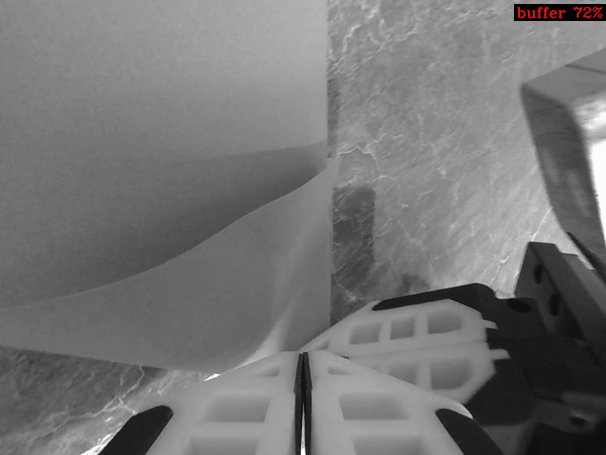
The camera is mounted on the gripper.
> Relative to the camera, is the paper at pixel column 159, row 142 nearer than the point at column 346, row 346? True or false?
true
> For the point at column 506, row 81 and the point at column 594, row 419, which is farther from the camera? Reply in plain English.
Between the point at column 506, row 81 and the point at column 594, row 419, the more distant from the lens is the point at column 506, row 81.
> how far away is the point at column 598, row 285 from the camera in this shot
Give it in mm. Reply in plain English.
As far as I can tell, the point at column 598, row 285 is 115 mm from the camera.
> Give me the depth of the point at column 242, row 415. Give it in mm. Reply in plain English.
Along the camera's viewing axis, the point at column 242, row 415 is 72 mm out.
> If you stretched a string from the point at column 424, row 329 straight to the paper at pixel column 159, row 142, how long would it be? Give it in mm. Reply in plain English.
In the real scene, the point at column 424, row 329 and the paper at pixel column 159, row 142 are separated by 88 mm, point to point.
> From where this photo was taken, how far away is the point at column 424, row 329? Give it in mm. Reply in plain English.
The camera is separated from the point at column 424, row 329 by 111 mm.
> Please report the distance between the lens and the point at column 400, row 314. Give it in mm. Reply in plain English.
The point at column 400, row 314 sits 121 mm from the camera.
